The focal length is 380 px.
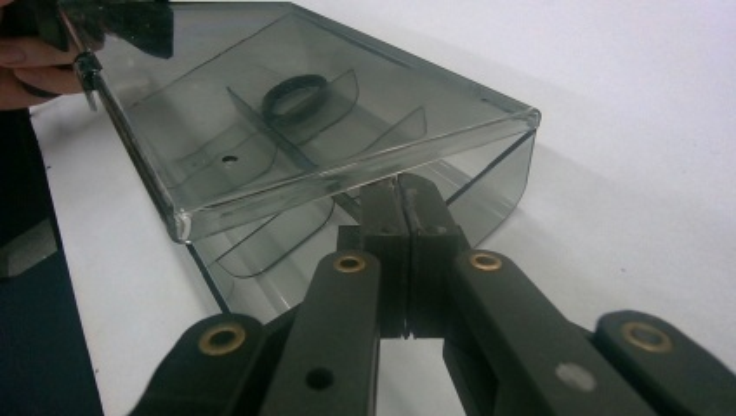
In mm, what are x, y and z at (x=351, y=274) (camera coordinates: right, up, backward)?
(-3, -12, -70)

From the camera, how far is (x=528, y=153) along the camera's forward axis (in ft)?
0.46

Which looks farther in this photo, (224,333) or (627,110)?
(627,110)

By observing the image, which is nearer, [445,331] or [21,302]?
[445,331]

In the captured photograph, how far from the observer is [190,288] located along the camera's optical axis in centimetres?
18.3

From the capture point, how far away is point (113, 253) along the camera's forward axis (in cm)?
21.0

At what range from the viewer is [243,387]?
4.9 cm

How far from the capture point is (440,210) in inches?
3.49

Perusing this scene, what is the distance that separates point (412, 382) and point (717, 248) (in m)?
0.12

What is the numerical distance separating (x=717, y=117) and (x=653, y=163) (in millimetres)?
42

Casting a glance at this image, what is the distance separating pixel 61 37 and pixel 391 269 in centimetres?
28.4

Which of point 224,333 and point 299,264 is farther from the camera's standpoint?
point 299,264

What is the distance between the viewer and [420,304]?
81 mm

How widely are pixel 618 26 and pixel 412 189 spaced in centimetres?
21.6

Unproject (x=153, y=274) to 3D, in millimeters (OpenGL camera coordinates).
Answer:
(-110, -34, -194)

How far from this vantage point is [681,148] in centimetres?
16.6

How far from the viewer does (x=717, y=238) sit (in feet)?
0.46
